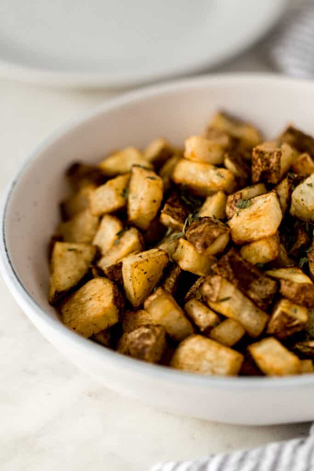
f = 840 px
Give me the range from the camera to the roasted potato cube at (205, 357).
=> Roughly 0.361 metres from the viewpoint.
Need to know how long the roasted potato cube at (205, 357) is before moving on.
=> Estimated 0.029 metres.
